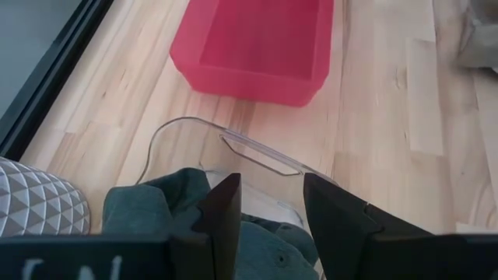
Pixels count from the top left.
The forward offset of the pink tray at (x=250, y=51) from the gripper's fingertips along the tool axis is 0.30 meters.
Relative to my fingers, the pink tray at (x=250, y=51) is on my left.
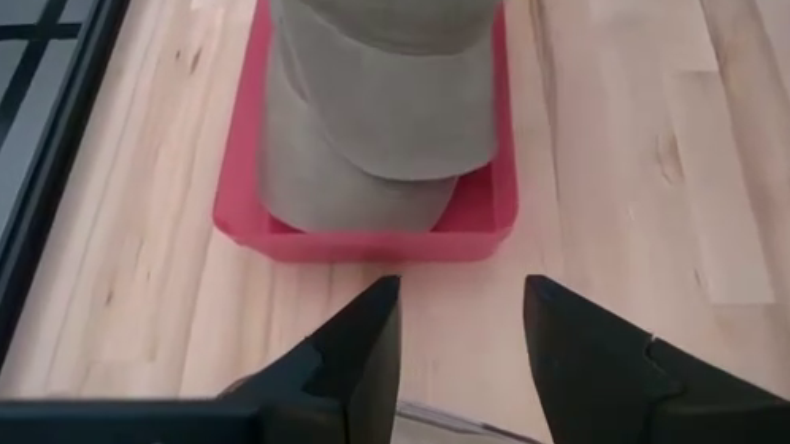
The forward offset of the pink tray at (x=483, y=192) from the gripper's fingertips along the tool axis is 0.26 meters.
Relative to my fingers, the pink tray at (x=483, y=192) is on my right.
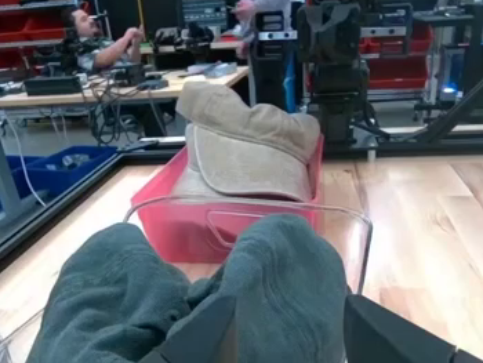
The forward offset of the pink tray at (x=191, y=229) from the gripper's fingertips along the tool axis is 0.33 meters.
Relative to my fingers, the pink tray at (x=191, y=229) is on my left.
